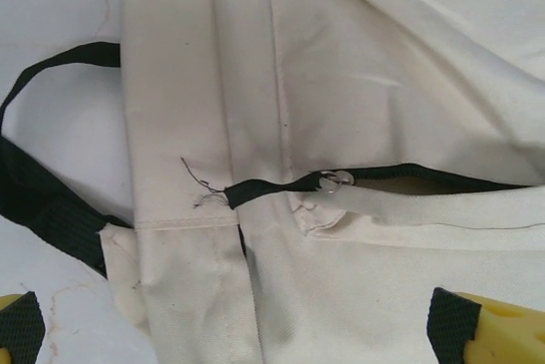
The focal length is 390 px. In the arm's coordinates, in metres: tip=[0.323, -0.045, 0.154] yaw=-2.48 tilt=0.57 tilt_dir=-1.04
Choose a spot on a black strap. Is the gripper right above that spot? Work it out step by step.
Black strap: at (17, 190)
Spot straight below the gripper: (214, 260)
Gap right in the image ≈ -0.108 m
Gap up in the image ≈ 0.039 m
Image right, in the arm's axes = (cos(yaw), sin(yaw)) = (cos(-2.48), sin(-2.48)) = (-0.789, -0.614)
Image up, in the arm's axes = (-sin(yaw), cos(yaw)) = (0.614, -0.789)
Move = gap right · image right + gap up · image up = -0.108 · (-0.789, -0.614) + 0.039 · (0.614, -0.789) = (0.109, 0.036) m
New position = tip + move = (0.323, -0.045) + (0.109, 0.036) = (0.432, -0.009) m
Distance to move = √(0.109² + 0.036²) = 0.115 m
Lined up (within 0.02 m)? 0.115 ≥ 0.02, so no
